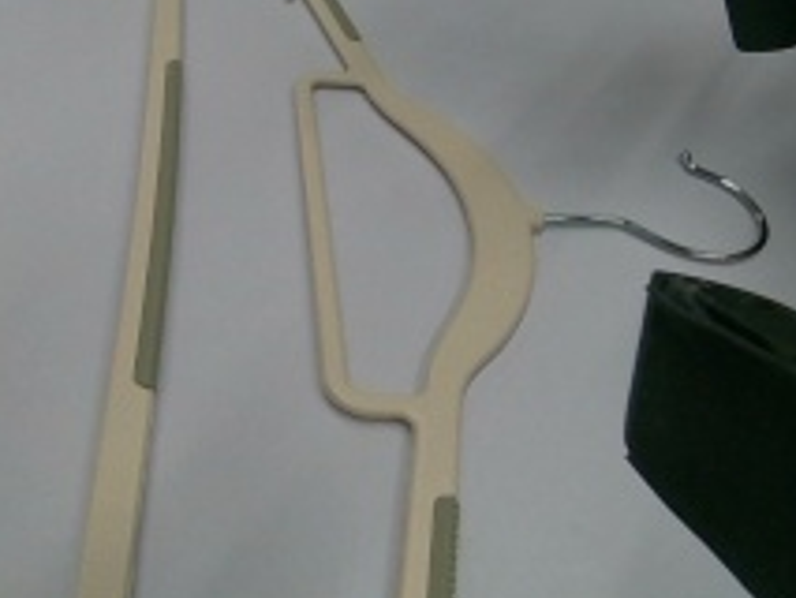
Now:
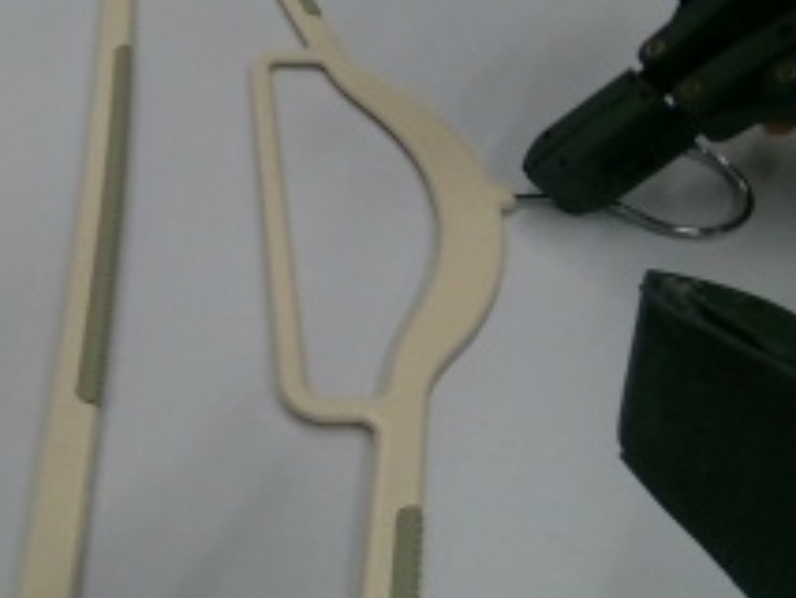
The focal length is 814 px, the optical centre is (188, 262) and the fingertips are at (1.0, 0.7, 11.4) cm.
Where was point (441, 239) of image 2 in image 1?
[475, 252]
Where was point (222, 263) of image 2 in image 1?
[268, 266]
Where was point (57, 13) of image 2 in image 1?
[109, 29]
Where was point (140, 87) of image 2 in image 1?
[189, 101]
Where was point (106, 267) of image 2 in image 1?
[159, 264]
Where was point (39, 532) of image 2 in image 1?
[98, 504]
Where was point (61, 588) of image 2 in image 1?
[122, 555]
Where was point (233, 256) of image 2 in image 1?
[278, 260]
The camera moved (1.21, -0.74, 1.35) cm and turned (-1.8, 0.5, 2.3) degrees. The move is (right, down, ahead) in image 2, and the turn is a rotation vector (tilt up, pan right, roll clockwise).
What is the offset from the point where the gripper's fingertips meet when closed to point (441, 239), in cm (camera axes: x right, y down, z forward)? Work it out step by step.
In image 1: (475, 252)
Lens distortion: small
Corrected for the turn = (475, 252) rotated by (1.8, -0.5, -2.3) degrees = (466, 215)
Shift in x = 466 - 441 = 25 px
Pixels from centre = 466 - 188 = 278 px
Depth = (focal length × move right - pixels from centre × move ahead) / shift = (814 × 1.21 - 278 × 1.35) / 25 = (984.94 - 375.3) / 25 = 609.64 / 25 = 24.4 cm
Right of the camera = (x - centre x) × depth / focal length = (441 - 188) × 24.4 / 814 = 7.6 cm
Down from the camera = (y - centre y) × depth / focal length = (239 - 262) × 24.4 / 814 = -0.7 cm
From the fingertips = (right, down, depth) - fingertips = (7.6, -0.7, 24.4) - (1.0, 0.7, 11.4) = (6.6, -1.4, 13.0) cm
If I closed now, would that point be between the fingertips? no
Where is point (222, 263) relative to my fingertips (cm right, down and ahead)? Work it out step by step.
In image 1: (268, 266)
Lens distortion: small
Corrected for the turn = (268, 266) rotated by (1.8, -0.5, -2.3) degrees = (260, 237)
Shift in x = 260 - 222 = 38 px
Pixels from centre = 260 - 188 = 72 px
Depth = (focal length × move right - pixels from centre × move ahead) / shift = (814 × 1.21 - 72 × 1.35) / 38 = (984.94 - 97.2) / 38 = 887.74 / 38 = 23.4 cm
Right of the camera = (x - centre x) × depth / focal length = (222 - 188) × 23.4 / 814 = 1.0 cm
Down from the camera = (y - centre y) × depth / focal length = (263 - 262) × 23.4 / 814 = 0.0 cm
From the fingertips = (right, down, depth) - fingertips = (1.0, 0.0, 23.4) - (1.0, 0.7, 11.4) = (0.0, -0.7, 12.0) cm
If I closed now, would that point be between the fingertips? no
